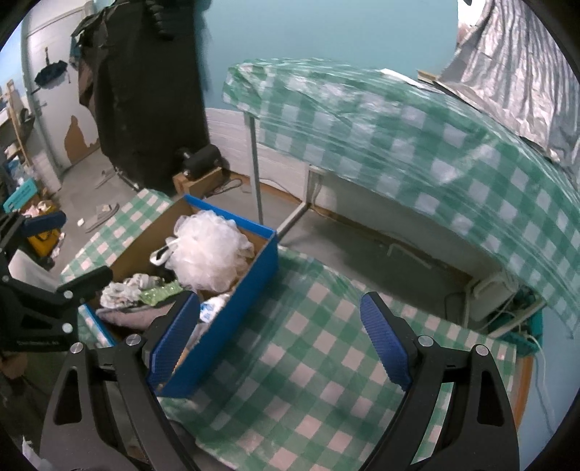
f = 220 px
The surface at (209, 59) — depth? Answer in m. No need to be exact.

0.73 metres

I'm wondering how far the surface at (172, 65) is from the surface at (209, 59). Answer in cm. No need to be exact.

21 centimetres

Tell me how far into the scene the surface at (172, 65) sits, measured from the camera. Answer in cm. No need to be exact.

74 centimetres

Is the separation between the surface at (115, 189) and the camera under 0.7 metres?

no

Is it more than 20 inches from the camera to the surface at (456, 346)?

no

